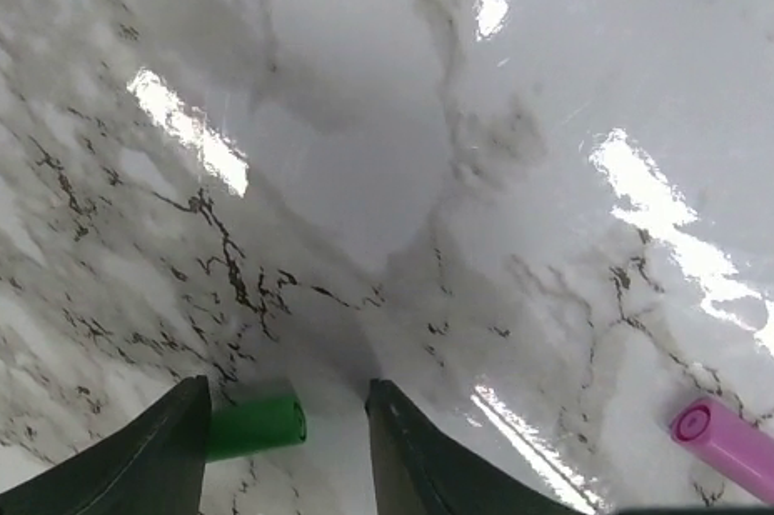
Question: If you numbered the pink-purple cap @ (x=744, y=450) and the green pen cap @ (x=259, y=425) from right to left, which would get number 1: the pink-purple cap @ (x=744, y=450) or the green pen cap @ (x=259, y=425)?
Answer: the pink-purple cap

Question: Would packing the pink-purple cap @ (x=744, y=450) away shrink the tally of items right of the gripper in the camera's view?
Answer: yes

